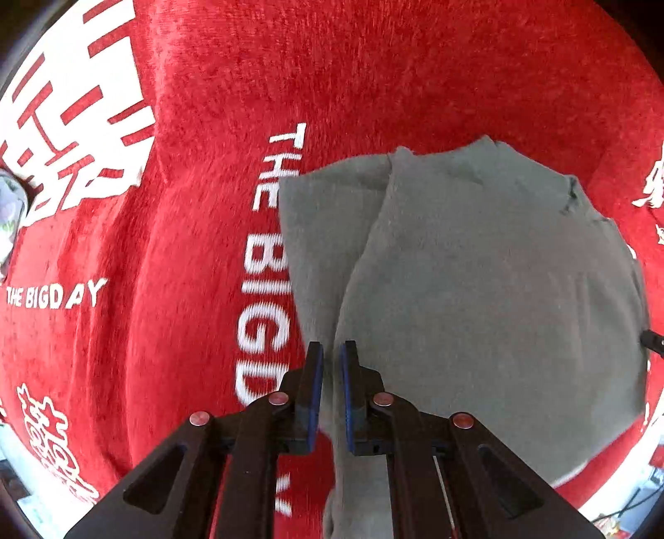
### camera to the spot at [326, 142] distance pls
199 millimetres

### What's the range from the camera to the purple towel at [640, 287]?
I don't see a purple towel.

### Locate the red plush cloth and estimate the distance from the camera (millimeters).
[415, 75], 138 millimetres

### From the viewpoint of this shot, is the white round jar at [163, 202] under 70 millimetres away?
The camera can't see the white round jar from here.

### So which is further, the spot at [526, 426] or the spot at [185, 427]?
The spot at [526, 426]

